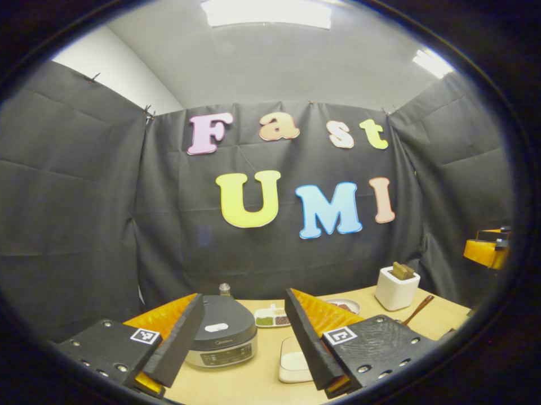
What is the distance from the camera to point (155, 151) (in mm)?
956

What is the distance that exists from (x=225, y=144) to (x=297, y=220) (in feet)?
2.13

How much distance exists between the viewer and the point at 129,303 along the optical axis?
1.982 feet

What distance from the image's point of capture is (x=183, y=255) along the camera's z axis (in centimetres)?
84.6

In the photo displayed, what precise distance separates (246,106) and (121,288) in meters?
1.53

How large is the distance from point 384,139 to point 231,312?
4.801 ft

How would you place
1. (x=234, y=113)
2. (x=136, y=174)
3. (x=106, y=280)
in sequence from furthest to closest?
(x=234, y=113), (x=136, y=174), (x=106, y=280)

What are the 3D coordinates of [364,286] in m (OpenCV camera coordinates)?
(0.589, 0.565, 0.874)

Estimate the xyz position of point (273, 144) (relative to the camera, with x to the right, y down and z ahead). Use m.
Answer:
(0.023, -0.393, 1.021)

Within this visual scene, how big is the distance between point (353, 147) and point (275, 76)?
6.712 ft

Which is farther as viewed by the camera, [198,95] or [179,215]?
[198,95]

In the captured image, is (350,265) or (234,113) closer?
(350,265)

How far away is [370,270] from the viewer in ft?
2.93

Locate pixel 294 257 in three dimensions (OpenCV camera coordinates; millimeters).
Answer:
(131, 326, 893)

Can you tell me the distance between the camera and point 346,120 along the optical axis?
1.10 meters

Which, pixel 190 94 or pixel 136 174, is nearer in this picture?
pixel 136 174

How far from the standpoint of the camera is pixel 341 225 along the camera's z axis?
928 millimetres

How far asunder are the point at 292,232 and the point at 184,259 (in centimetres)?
60.4

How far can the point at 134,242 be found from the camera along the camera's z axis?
2.630 feet

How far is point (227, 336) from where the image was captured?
0.792 feet

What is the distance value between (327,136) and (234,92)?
2360 millimetres

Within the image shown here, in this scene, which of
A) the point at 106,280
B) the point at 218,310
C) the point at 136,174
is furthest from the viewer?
the point at 136,174

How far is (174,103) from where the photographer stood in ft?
7.77
